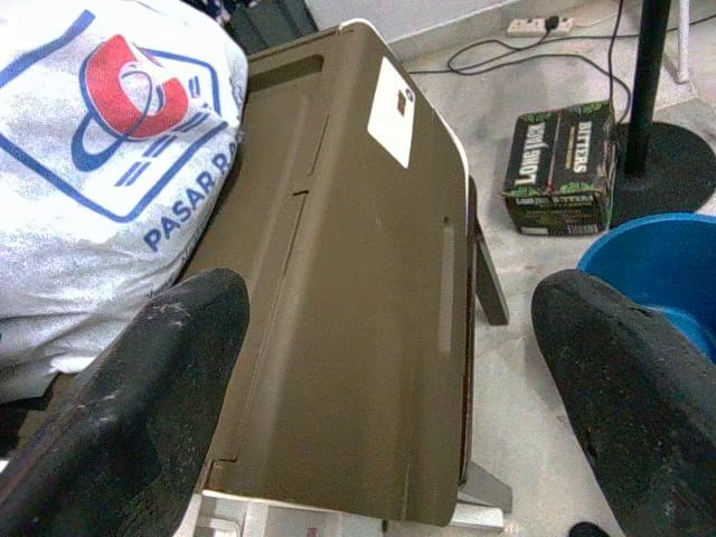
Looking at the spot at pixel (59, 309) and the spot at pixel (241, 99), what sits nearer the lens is the spot at pixel (59, 309).
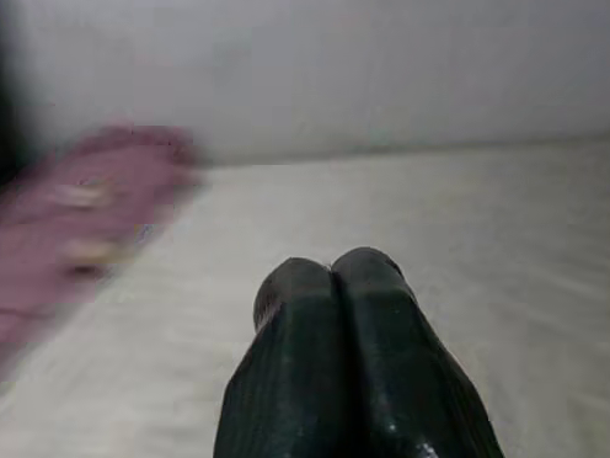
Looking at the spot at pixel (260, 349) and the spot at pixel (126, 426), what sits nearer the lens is the spot at pixel (260, 349).
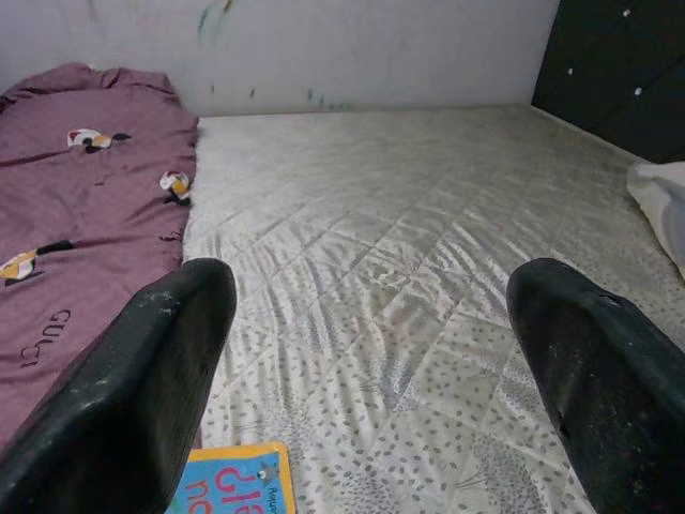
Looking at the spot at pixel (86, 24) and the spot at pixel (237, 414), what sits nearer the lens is the spot at pixel (237, 414).
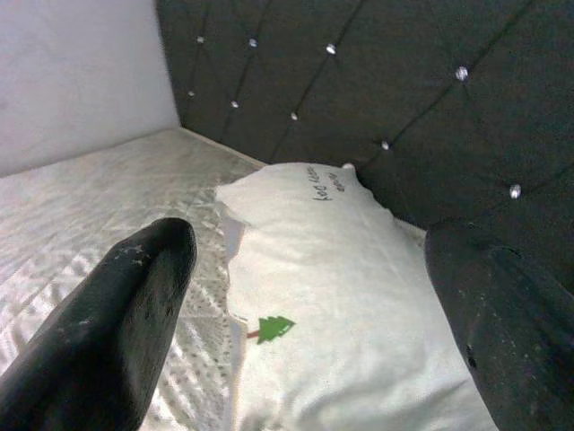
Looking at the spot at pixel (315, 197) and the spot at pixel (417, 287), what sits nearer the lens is the spot at pixel (417, 287).
